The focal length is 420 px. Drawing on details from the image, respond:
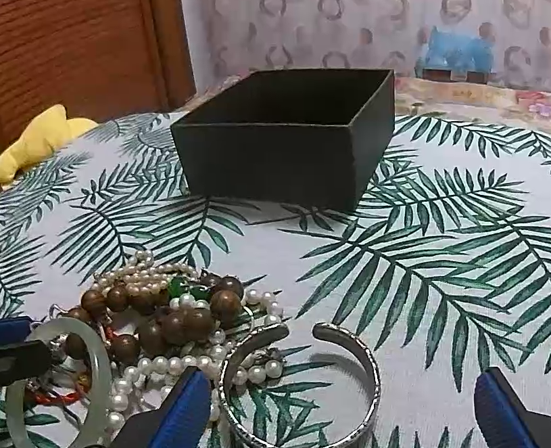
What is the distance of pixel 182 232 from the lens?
26.9 centimetres

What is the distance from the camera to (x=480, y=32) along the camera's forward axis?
1.713 m

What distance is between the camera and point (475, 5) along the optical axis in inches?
65.18

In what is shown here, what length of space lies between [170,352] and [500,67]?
211.1cm

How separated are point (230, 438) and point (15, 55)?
110.8 cm

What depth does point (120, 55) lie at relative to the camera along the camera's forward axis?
1222 mm

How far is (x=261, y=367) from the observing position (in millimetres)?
167

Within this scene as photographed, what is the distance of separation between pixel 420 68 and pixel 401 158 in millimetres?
1804

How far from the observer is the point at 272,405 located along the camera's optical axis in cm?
15.5

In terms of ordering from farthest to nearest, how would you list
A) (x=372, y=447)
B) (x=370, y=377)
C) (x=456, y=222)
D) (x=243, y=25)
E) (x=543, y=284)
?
1. (x=243, y=25)
2. (x=456, y=222)
3. (x=543, y=284)
4. (x=370, y=377)
5. (x=372, y=447)

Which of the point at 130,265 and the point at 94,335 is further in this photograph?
the point at 130,265

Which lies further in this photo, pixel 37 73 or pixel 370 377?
pixel 37 73

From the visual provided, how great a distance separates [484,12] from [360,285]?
2.034 m

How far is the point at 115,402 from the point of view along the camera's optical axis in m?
0.157

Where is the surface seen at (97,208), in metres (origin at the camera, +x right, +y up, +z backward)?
(-0.148, 0.015, -0.324)

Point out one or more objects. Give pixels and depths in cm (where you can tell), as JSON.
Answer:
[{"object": "desk", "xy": [548, 285], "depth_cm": 17.5}, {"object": "open silver cuff bracelet", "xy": [301, 393]}, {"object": "bangle", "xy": [65, 400]}]

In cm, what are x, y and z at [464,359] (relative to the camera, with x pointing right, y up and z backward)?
(7.7, -5.6, -15.4)

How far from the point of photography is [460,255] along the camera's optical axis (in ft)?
0.671
